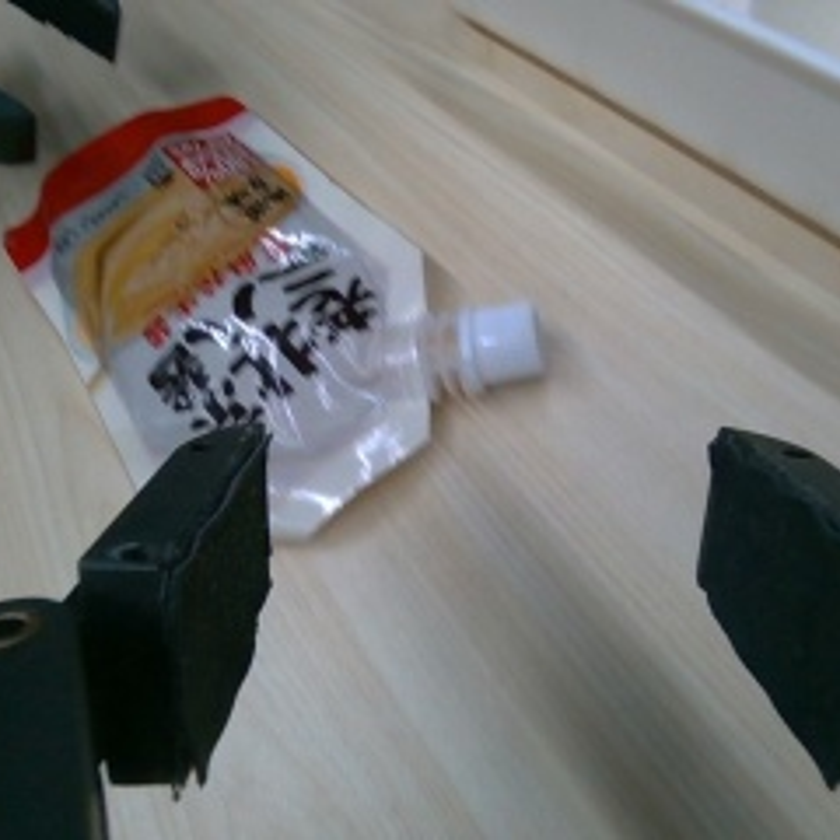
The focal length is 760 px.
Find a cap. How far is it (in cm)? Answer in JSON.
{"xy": [498, 327], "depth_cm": 17.2}
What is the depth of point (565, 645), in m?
0.15
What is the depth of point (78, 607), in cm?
6.8
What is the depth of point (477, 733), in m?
0.15
